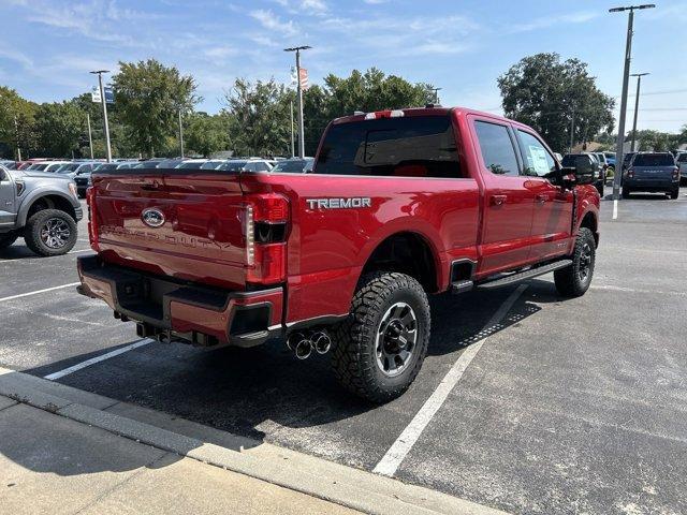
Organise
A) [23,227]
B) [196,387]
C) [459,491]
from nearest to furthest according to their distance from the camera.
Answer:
[459,491]
[196,387]
[23,227]

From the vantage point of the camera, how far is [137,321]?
3.53 meters

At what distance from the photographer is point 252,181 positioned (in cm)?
280

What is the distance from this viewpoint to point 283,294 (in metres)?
2.96

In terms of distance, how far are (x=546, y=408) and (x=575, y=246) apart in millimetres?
3290

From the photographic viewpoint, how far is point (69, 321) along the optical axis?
571 centimetres

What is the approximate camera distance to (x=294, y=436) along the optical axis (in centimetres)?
336

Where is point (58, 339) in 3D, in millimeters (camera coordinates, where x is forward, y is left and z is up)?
(5137, 2645, -762)

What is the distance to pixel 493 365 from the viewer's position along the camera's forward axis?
4.46 m

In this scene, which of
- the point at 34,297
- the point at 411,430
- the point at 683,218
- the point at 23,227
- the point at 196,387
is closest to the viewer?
the point at 411,430

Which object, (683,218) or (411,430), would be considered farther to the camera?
(683,218)

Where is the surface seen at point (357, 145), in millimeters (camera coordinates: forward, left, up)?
(5184, -136, 1051)

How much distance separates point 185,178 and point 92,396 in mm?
1853

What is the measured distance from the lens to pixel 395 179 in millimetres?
3590

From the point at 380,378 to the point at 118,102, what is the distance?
4140 centimetres

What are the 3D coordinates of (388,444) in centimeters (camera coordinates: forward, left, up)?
(322, -26, -109)

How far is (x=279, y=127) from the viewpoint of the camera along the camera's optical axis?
4653cm

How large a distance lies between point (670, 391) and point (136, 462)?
3.58 meters

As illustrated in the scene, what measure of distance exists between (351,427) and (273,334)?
2.99 ft

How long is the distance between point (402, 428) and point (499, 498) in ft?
2.68

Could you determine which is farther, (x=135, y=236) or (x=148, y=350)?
(x=148, y=350)

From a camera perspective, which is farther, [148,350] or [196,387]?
[148,350]

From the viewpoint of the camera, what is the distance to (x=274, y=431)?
342 centimetres
